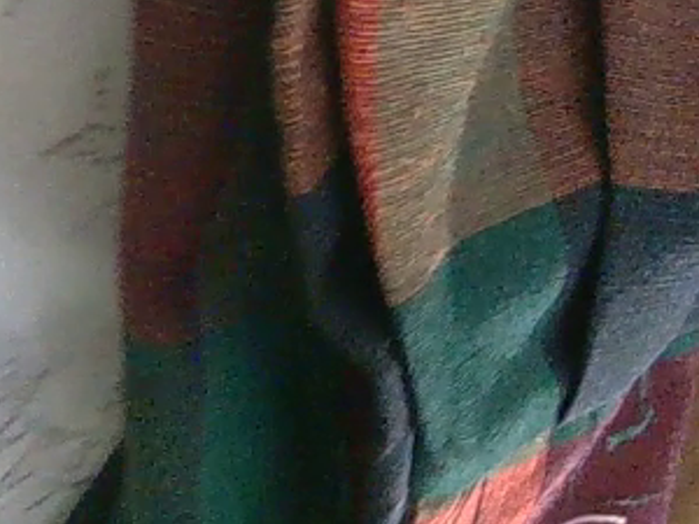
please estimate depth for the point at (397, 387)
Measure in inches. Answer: 3.9 inches from the camera.
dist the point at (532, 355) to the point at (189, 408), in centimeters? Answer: 4.9 centimeters or so.
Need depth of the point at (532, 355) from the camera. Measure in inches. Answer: I'd estimate 4.8 inches.
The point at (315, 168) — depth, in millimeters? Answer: It's about 86 millimeters away.
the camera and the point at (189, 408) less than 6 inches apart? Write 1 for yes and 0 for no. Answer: 1
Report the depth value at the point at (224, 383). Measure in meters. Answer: The depth is 0.098 meters.
